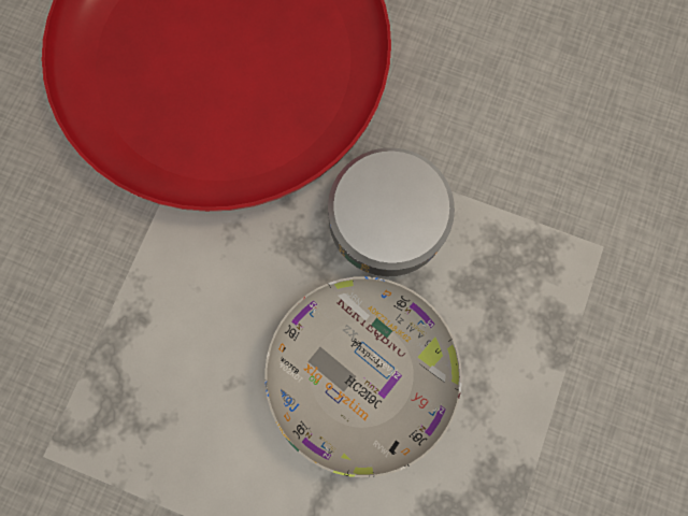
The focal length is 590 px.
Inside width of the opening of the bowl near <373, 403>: 12cm
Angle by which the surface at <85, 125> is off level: 32 degrees
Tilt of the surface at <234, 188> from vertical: 67 degrees
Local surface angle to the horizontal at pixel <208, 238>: 0 degrees
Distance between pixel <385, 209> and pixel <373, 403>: 13cm
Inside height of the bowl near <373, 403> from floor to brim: 3cm
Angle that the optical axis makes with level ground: 79 degrees
